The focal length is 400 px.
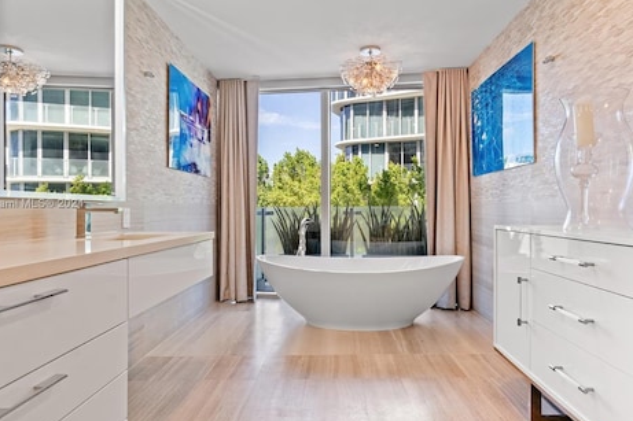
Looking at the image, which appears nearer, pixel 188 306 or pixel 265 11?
pixel 265 11

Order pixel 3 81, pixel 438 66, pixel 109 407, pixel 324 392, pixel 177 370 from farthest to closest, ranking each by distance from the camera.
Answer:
pixel 438 66, pixel 177 370, pixel 324 392, pixel 3 81, pixel 109 407

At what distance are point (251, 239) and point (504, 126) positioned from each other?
2789 mm

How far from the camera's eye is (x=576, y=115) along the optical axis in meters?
1.74

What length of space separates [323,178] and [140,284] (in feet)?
10.6

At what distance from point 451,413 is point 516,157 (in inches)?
79.3

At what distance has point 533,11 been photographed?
2.70 metres

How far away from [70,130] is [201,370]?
155 centimetres

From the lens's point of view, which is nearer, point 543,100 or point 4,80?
point 4,80

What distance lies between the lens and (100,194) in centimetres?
236

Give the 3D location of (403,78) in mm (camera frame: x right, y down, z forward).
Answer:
(952, -1434, 4219)

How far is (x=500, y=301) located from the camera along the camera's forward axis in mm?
2014

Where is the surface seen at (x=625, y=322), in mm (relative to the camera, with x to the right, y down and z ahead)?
(937, 341, 1132)

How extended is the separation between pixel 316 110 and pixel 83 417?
389 centimetres

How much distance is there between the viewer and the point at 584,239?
1.33 meters

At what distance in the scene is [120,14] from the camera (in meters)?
2.60

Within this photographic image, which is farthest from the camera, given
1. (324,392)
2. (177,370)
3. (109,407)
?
(177,370)

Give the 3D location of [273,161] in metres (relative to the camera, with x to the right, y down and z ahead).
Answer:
(-0.47, -0.57, 4.59)

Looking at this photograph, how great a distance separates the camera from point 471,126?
13.0ft

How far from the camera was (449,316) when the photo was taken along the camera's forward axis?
3.71m

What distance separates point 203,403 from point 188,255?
0.81 meters

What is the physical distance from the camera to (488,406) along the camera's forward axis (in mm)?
1946
